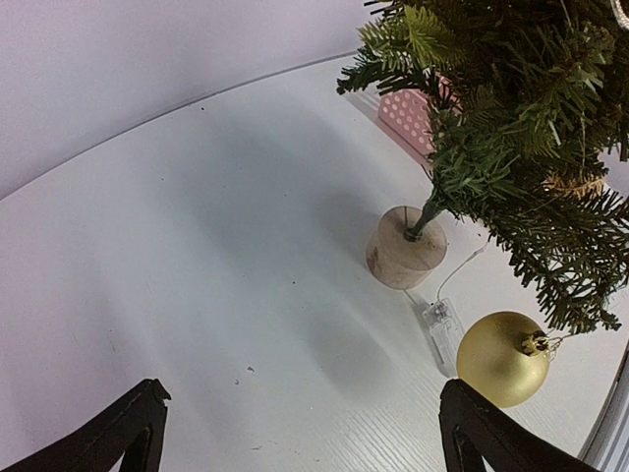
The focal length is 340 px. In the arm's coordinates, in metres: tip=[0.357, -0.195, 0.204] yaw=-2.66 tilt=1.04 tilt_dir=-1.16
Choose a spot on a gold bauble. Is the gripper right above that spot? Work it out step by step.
Gold bauble: at (494, 364)
Going straight down, the gripper lands at: (277, 420)
Gap right in the picture ≈ 0.098 m
Gap up in the picture ≈ 0.015 m
Picture right, in the arm's axes = (cos(yaw), sin(yaw)) = (cos(-2.66), sin(-2.66)) = (-0.886, -0.463)
Picture up, in the arm's axes = (-sin(yaw), cos(yaw)) = (0.463, -0.886)
Move = gap right × picture right + gap up × picture up = 0.098 × (-0.886, -0.463) + 0.015 × (0.463, -0.886) = (-0.080, -0.059) m
New position = tip + move = (0.357, -0.195) + (-0.080, -0.059) = (0.277, -0.254) m
Length of the move = √((-0.080)² + (-0.059)²) = 0.099 m
Lined up (within 0.02 m)? 0.099 ≥ 0.02, so no
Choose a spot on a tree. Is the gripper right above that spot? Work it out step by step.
Tree: at (527, 110)
Going straight down, the gripper lands at: (277, 420)
Gap right in the picture ≈ 0.073 m
Gap up in the picture ≈ 0.081 m
Picture right, in the arm's axes = (cos(yaw), sin(yaw)) = (cos(-2.66), sin(-2.66)) = (-0.886, -0.463)
Picture up, in the arm's axes = (-sin(yaw), cos(yaw)) = (0.463, -0.886)
Move = gap right × picture right + gap up × picture up = 0.073 × (-0.886, -0.463) + 0.081 × (0.463, -0.886) = (-0.027, -0.106) m
New position = tip + move = (0.357, -0.195) + (-0.027, -0.106) = (0.330, -0.301) m
Length of the move = √((-0.027)² + (-0.106)²) = 0.109 m
Lined up (within 0.02 m)? 0.109 ≥ 0.02, so no
